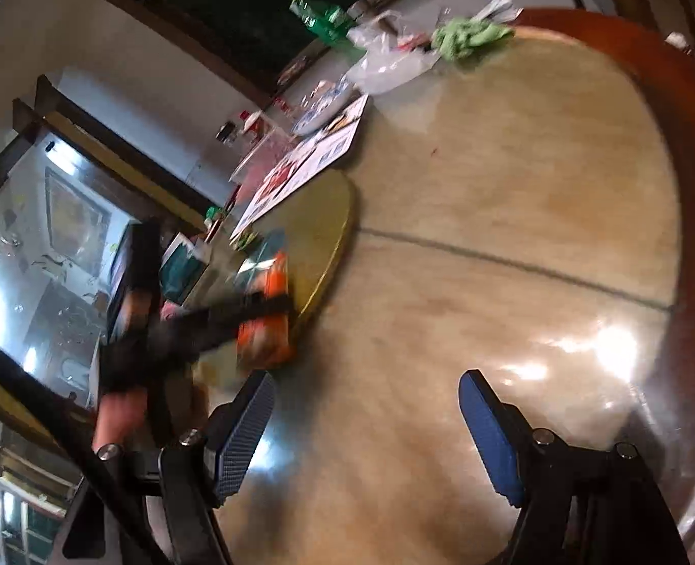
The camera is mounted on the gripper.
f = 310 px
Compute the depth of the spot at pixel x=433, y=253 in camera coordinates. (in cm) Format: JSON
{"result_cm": 22.2}
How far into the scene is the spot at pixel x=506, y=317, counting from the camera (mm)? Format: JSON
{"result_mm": 156}
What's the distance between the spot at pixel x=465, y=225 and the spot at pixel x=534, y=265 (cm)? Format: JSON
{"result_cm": 6.7}
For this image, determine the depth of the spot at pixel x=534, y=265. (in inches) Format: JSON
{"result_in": 6.2}
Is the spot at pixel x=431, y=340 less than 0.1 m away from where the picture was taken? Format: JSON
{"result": false}
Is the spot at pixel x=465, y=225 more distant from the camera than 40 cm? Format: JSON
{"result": false}
